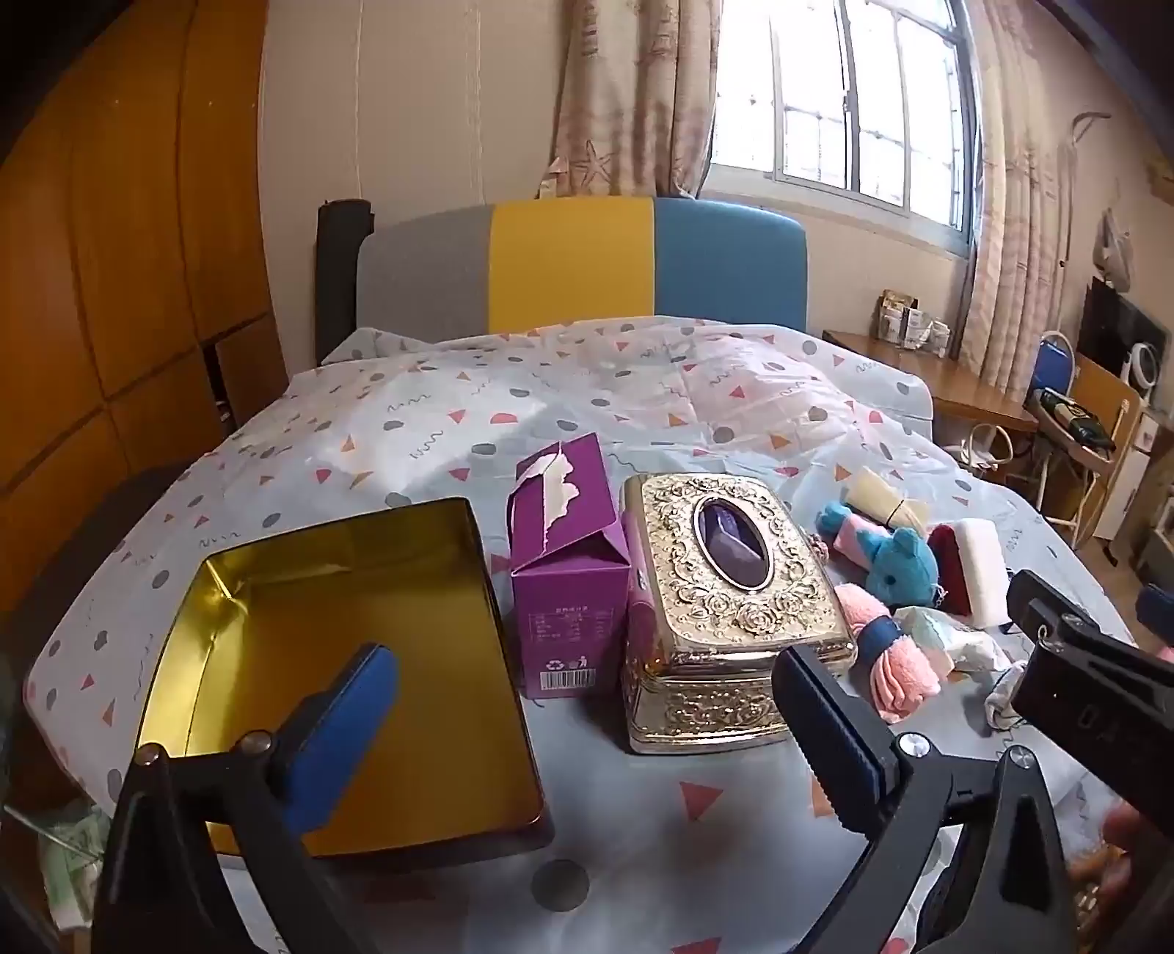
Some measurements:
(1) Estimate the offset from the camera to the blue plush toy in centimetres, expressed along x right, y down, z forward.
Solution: (26.7, 4.2, 31.1)
